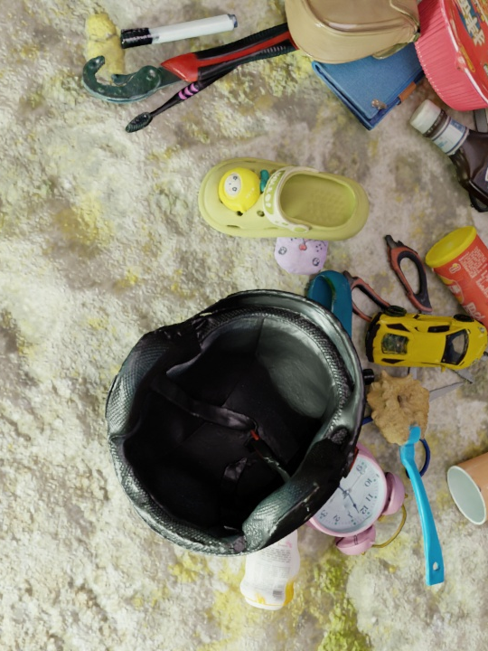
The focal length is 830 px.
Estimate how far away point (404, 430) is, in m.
0.951
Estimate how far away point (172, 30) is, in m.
0.897
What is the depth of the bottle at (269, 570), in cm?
95.9
